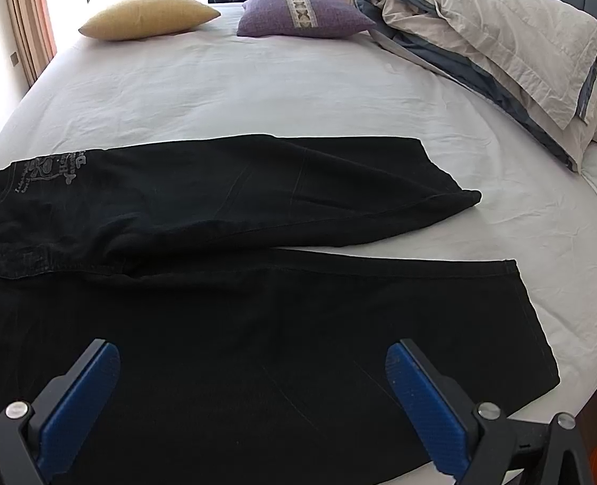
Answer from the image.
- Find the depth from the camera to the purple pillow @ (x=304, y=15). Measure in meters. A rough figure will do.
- Somewhere near 0.91 m.
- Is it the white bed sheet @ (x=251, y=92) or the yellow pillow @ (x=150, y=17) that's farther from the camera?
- The yellow pillow, I'd say.
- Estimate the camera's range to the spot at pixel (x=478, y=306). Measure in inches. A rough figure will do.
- Looks like 13 in.
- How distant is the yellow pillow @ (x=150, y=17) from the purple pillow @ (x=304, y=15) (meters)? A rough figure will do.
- About 0.50 m.
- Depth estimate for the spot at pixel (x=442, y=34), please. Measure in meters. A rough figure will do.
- Roughly 0.91 m from the viewpoint.
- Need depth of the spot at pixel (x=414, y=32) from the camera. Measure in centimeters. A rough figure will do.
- About 98 cm from the camera.
